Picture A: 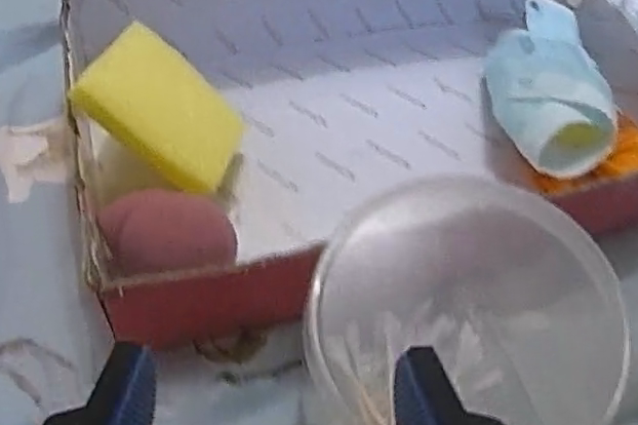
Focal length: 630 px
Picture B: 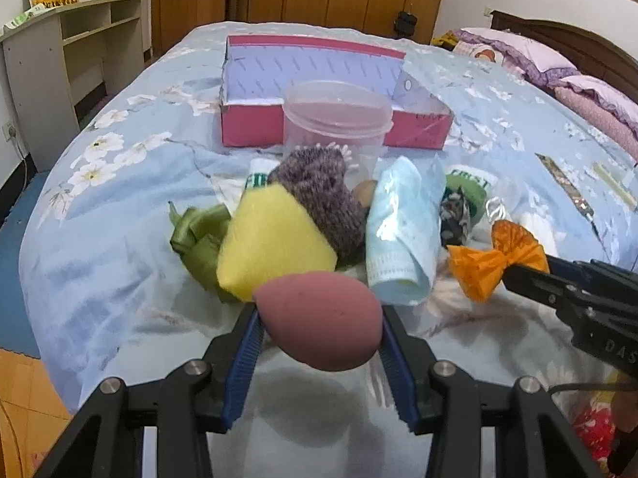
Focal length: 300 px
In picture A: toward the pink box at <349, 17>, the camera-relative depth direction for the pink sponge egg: farther
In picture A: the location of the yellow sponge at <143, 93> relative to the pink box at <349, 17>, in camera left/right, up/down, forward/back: 0.094 meters left, 0.061 meters down and 0.107 meters back
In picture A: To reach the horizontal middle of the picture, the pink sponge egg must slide right.
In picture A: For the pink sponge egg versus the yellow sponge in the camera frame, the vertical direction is down.
